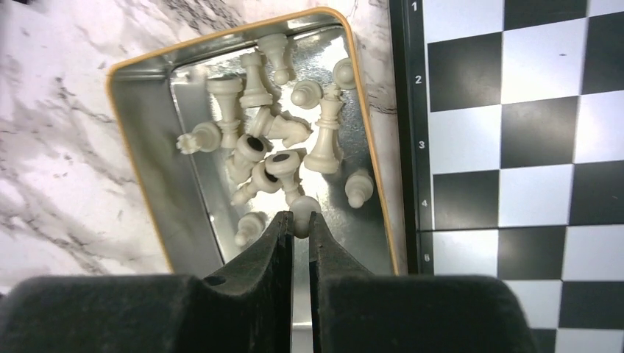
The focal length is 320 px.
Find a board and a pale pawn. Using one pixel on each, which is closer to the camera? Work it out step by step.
Board: pixel (510, 65), depth: about 14.1 cm
Pale pawn: pixel (282, 162), depth: about 17.7 cm
Compare the depths: 14.1 < 17.7
Closer: board
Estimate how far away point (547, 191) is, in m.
0.155
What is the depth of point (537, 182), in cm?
15.4
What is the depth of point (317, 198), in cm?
19.3
